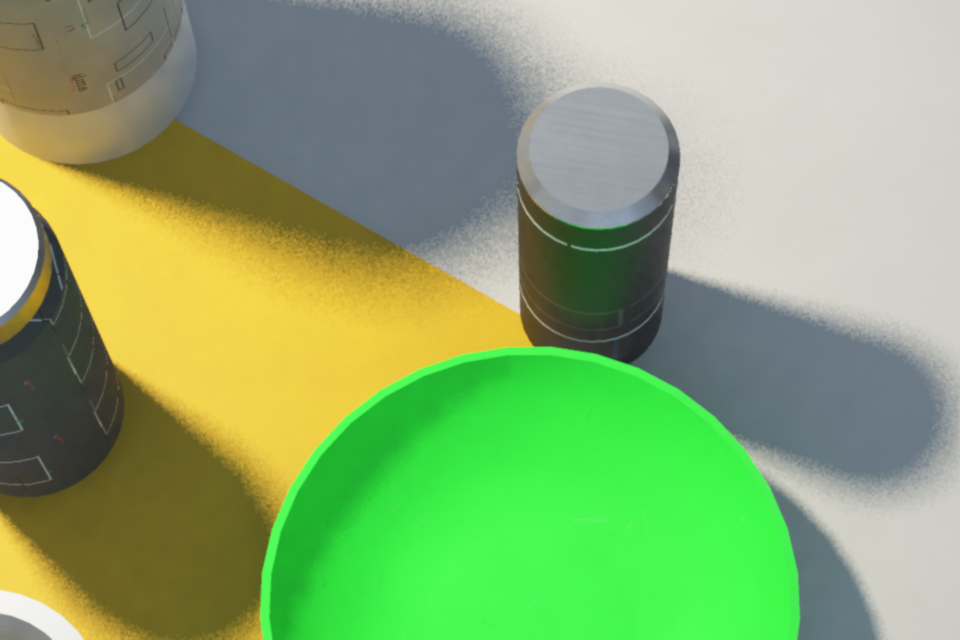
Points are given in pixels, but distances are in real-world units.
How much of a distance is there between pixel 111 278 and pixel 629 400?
206 millimetres

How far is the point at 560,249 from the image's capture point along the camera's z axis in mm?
777

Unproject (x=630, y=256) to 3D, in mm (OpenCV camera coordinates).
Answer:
(50, -21, 780)

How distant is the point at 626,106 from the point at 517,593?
184mm

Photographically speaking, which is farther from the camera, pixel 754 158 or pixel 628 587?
pixel 754 158

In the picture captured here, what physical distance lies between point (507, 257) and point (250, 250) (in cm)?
9.8

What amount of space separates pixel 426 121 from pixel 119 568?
211 millimetres

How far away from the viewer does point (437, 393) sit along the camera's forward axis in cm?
83.7

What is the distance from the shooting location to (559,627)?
2.734 ft

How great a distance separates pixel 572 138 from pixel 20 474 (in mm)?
233

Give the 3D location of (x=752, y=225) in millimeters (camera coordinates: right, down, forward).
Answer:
(104, -36, 899)

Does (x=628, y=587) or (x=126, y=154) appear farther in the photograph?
(x=126, y=154)

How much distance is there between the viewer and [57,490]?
2.802 feet

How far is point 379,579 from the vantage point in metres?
0.84

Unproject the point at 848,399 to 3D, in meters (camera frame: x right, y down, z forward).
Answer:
(0.136, 0.029, 0.870)

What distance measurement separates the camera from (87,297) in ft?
2.93

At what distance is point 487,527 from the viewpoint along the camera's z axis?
848 millimetres

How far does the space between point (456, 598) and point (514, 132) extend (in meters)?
0.19

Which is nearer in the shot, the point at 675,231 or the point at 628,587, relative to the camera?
the point at 628,587

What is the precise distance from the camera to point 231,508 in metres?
0.86

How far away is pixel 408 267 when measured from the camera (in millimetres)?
894
